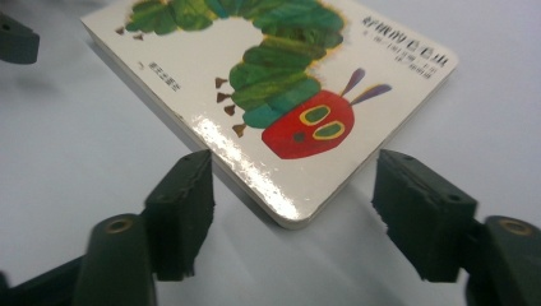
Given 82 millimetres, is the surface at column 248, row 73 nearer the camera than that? Nope
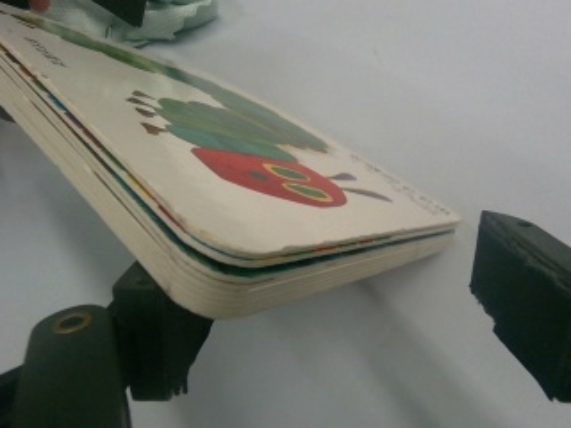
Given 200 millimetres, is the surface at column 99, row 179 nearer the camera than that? Yep
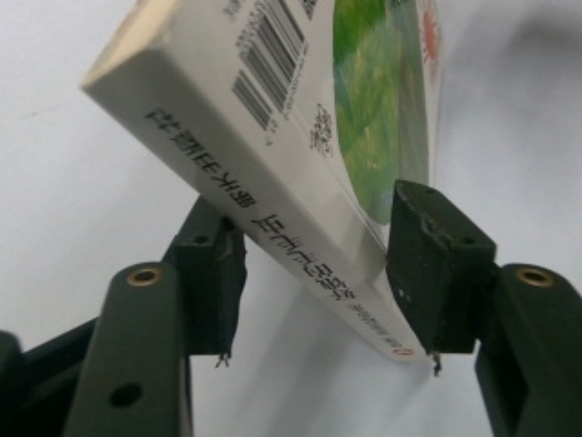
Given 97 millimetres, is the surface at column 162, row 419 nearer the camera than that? Yep
